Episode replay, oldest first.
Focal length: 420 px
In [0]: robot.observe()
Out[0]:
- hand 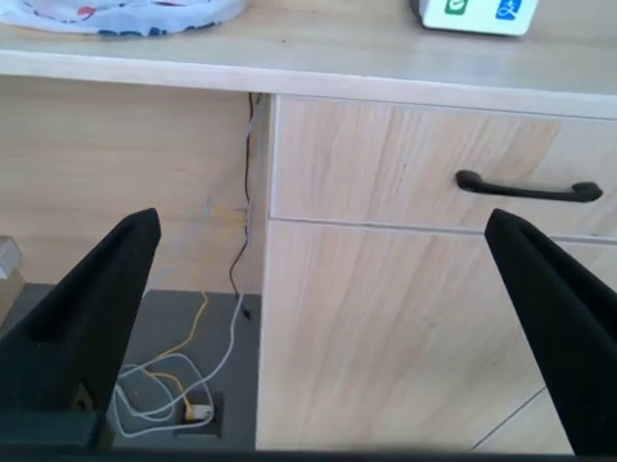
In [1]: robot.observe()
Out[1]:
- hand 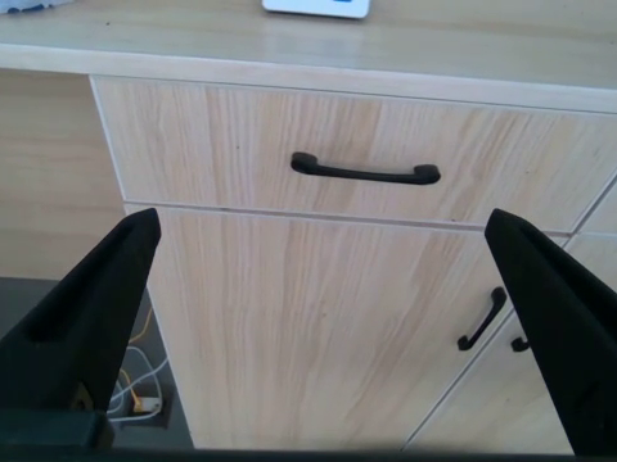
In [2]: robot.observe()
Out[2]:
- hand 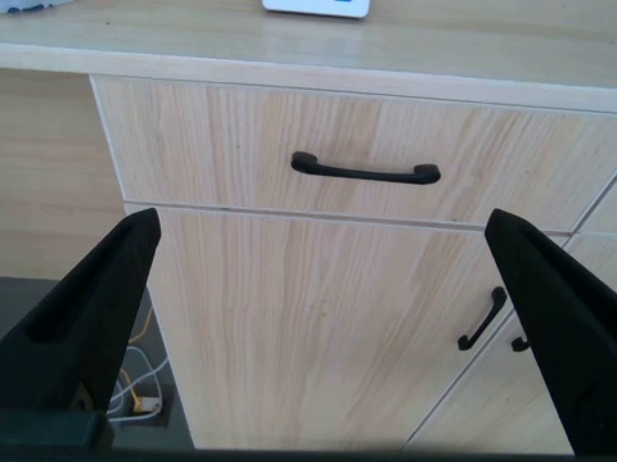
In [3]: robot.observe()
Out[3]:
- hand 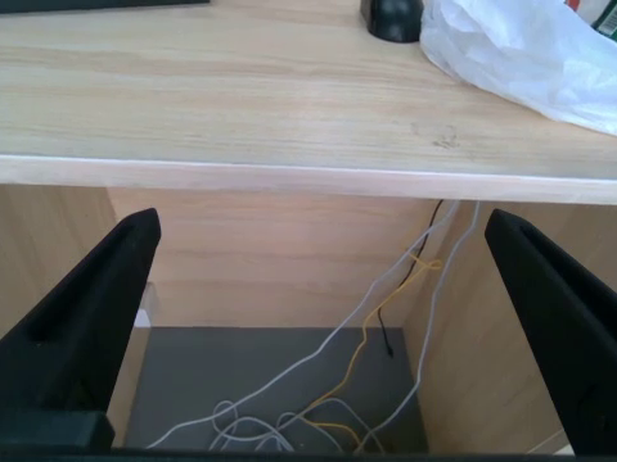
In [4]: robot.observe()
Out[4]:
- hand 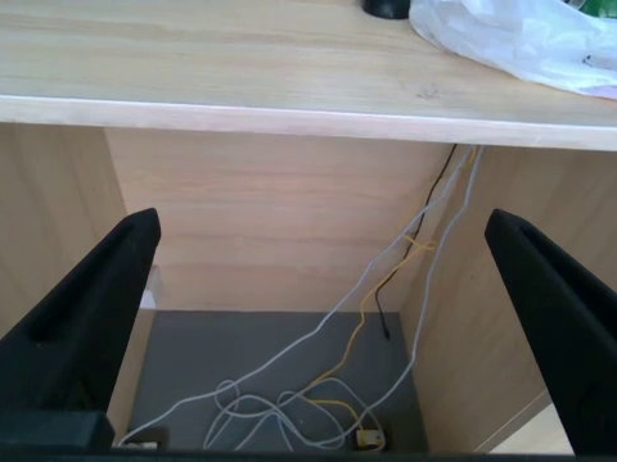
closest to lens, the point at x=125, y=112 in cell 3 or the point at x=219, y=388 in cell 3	The point at x=125, y=112 in cell 3
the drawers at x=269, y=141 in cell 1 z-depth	0.363 m
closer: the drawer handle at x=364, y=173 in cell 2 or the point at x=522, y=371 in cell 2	The drawer handle at x=364, y=173 in cell 2
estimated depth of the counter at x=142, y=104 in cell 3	0.249 m
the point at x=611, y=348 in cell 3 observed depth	0.083 m
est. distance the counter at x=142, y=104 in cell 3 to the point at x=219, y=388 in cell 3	0.943 m
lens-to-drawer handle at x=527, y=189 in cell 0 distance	0.396 m
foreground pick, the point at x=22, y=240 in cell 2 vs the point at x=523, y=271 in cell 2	The point at x=523, y=271 in cell 2
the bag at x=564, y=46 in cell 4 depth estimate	0.307 m
